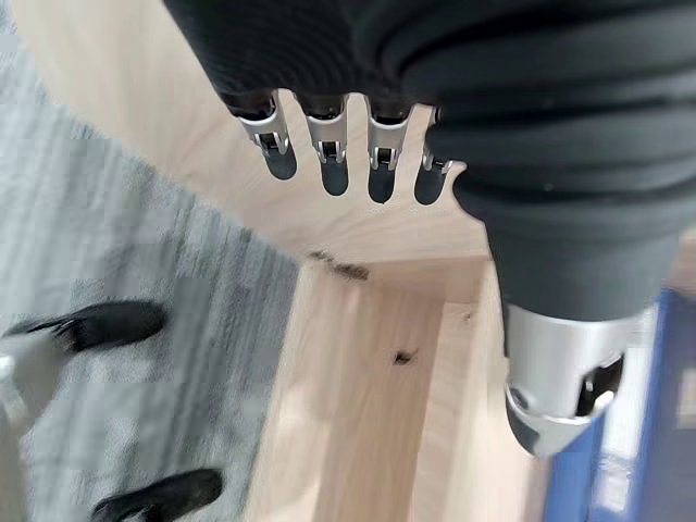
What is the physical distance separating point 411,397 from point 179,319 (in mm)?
463

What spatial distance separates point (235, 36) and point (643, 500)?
40.9cm

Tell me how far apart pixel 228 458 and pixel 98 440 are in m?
0.20

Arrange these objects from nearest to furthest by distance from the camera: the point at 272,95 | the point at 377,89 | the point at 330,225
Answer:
the point at 377,89, the point at 272,95, the point at 330,225

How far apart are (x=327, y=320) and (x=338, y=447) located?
23.4 cm

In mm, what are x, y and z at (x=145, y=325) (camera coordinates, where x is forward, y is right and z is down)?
(528, -325, 71)

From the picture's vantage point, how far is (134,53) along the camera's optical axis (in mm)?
267

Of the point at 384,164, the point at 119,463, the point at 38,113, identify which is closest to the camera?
the point at 384,164

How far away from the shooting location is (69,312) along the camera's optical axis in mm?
489

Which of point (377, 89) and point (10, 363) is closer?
point (377, 89)

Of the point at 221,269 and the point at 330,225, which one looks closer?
the point at 330,225

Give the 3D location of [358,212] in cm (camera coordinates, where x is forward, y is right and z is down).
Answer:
(34.2, 0.3, -6.8)

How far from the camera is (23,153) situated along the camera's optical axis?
1.503 feet

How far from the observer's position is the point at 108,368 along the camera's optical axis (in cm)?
51.7

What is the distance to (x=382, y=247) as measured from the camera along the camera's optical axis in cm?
39.7

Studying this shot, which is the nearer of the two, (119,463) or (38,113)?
(38,113)

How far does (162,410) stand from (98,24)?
0.52 meters

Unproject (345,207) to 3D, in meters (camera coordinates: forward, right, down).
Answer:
(0.343, -0.010, -0.074)

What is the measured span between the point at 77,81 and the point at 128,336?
1.114 feet

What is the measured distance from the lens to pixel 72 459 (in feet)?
1.62

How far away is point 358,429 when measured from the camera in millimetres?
641

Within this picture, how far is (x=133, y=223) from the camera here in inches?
20.71

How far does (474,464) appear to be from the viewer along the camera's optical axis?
0.24 meters
